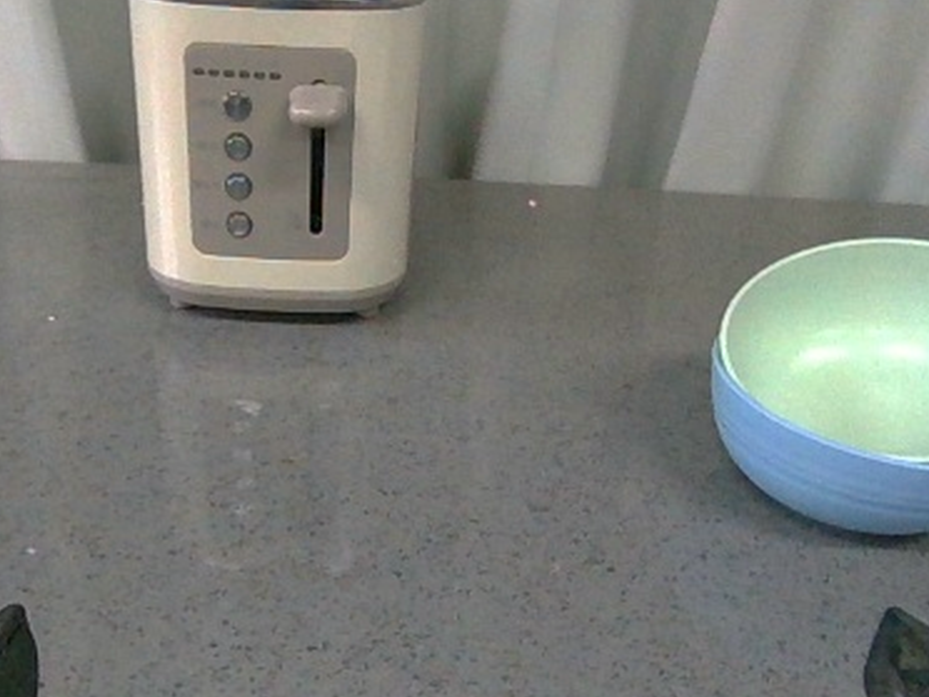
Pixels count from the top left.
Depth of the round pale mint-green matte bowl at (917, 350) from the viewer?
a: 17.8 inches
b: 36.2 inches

a

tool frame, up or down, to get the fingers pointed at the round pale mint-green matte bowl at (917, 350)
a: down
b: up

a

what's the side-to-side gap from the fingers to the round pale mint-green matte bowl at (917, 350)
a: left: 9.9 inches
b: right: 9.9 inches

b

